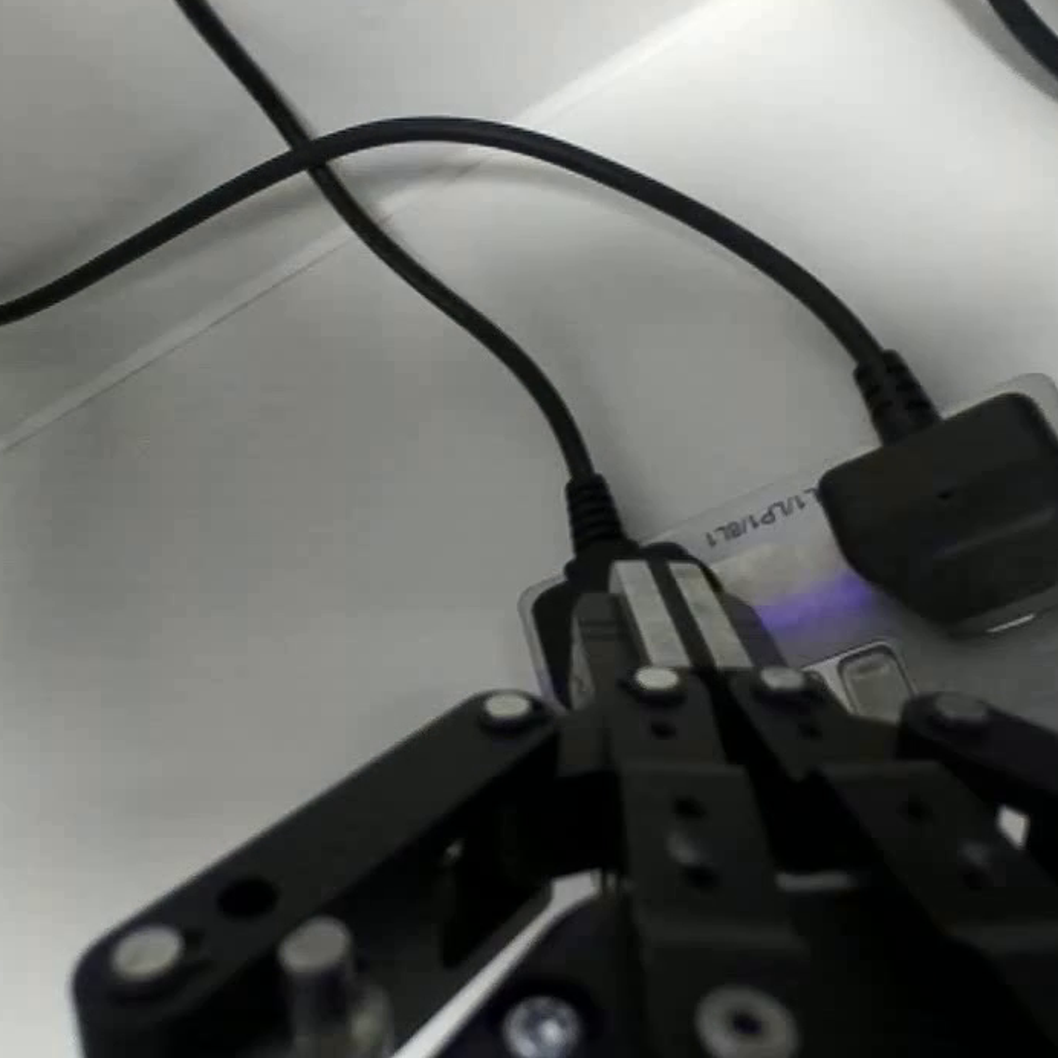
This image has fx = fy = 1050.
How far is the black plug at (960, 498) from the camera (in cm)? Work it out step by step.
Real size ≈ 5.2 cm
Edges: (910, 609), (1009, 394)
Apparent size = √((1009 − 910)² + (609 − 394)²) = 237 px
Distance from the camera = focal length × real size / apparent size = 1050 × 5.2 / 237 = 23.0 cm
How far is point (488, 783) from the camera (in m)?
0.11
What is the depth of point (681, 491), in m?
0.29
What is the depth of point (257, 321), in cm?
40.0
